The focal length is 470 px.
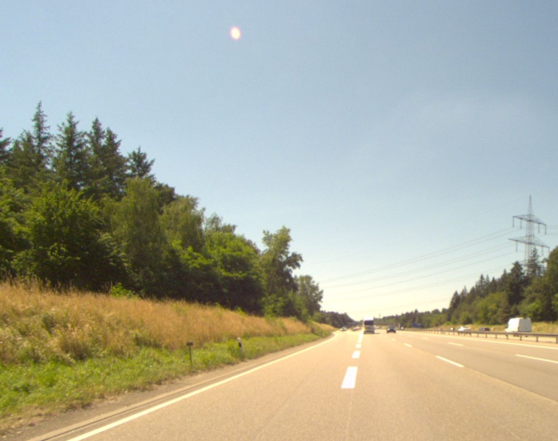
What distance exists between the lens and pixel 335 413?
27.0ft

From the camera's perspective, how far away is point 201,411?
912 centimetres

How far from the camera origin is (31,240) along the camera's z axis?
39.5 m

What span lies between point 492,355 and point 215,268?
108 ft

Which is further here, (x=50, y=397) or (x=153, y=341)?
(x=153, y=341)

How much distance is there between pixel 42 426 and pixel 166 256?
123 ft

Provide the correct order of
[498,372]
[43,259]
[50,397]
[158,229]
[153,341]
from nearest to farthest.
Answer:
1. [50,397]
2. [498,372]
3. [153,341]
4. [43,259]
5. [158,229]

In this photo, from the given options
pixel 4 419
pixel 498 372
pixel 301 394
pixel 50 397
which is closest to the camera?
pixel 4 419

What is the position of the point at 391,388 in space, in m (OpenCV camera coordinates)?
(2.84, 4.15, 10.94)

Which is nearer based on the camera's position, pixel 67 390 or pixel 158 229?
pixel 67 390

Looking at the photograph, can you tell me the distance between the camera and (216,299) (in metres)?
46.7

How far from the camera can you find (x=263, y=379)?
1443cm

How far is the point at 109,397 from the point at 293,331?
40711 mm

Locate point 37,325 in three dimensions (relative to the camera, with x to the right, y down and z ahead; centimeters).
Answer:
(-629, 286, 1307)

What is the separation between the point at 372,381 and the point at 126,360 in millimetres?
7664

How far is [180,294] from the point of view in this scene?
53.4 m

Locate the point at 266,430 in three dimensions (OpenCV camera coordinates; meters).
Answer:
(-0.22, 3.35, 7.10)

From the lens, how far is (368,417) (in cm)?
777

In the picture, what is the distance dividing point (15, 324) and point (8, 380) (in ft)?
9.89

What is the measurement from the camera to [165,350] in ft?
58.2

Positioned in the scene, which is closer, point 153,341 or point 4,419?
point 4,419

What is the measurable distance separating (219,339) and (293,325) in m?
29.0

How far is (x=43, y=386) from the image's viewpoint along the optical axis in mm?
10159
